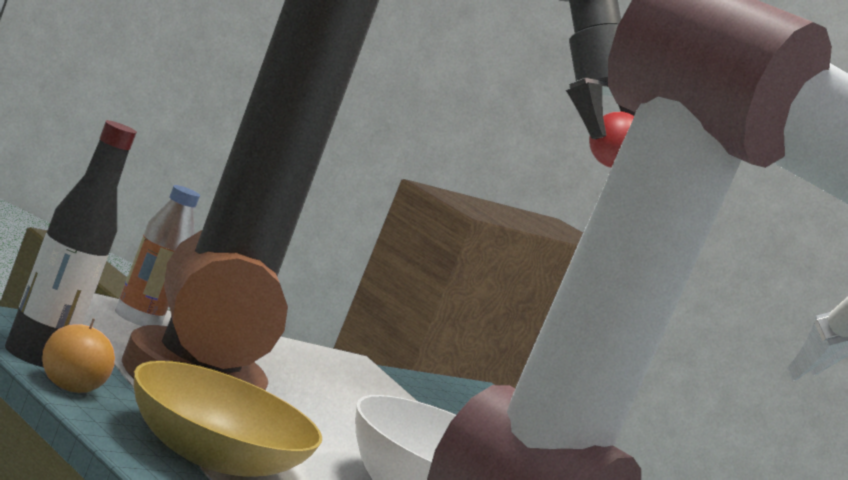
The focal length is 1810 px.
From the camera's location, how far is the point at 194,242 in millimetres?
1770

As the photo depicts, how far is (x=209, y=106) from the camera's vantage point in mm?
5095

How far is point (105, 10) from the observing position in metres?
5.180

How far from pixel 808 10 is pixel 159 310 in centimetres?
301.4

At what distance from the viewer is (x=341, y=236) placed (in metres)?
4.992

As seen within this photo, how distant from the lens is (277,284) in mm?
1704

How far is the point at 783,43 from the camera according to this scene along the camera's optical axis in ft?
3.804

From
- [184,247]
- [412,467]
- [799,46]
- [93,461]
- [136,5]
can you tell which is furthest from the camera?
[136,5]

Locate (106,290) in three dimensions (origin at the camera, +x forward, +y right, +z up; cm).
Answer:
(311.3, -54.6, -8.7)

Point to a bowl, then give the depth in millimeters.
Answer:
[225,415], 1669 millimeters

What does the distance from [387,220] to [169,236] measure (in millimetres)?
1943

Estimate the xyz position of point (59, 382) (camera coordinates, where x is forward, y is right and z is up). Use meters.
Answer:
(1.608, -0.324, -0.127)

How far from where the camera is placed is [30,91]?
5.267m

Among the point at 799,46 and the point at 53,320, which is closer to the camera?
the point at 799,46

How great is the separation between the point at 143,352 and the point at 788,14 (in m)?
0.775

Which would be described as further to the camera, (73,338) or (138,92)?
(138,92)

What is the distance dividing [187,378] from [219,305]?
7.9 centimetres

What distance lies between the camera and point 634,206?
47.57 inches
